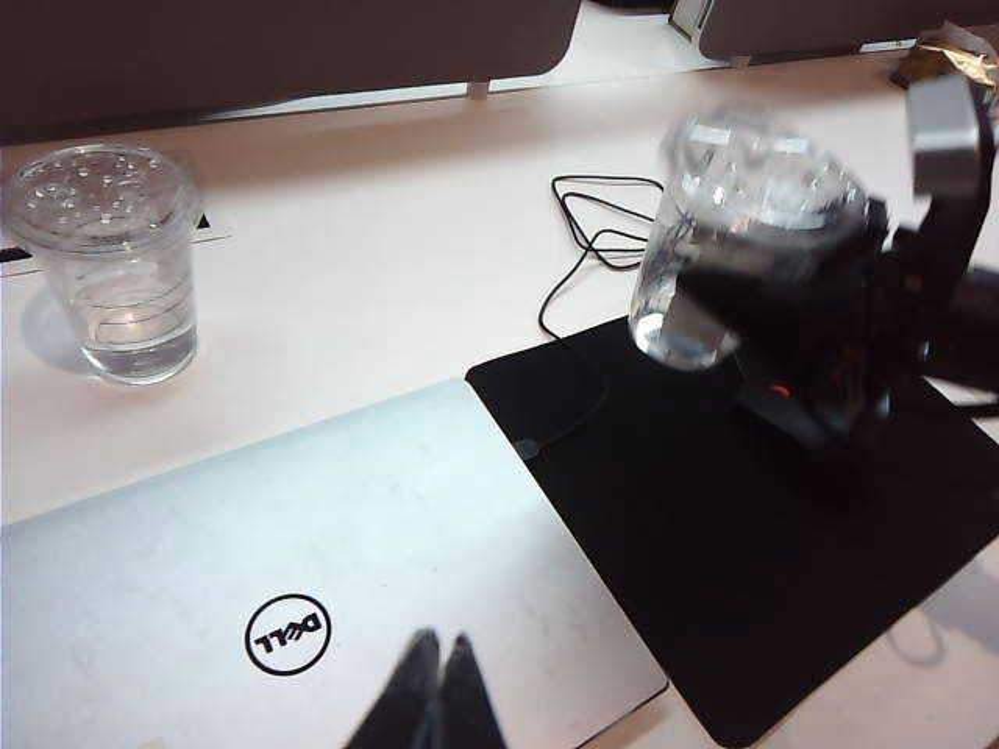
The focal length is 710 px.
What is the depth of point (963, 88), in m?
0.282
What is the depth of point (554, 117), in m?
0.777
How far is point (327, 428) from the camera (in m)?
0.435
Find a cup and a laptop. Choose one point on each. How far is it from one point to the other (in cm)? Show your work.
Cup: at (105, 214), depth ≈ 37.2 cm
Laptop: at (234, 599), depth ≈ 35.7 cm
Gap across the image ≈ 21.0 cm
Depth gap = 37.2 - 35.7 = 1.5 cm
Distance = sqrt(gap across the image^2 + depth gap^2) = sqrt(21.0^2 + 1.5^2) = 21.1 cm
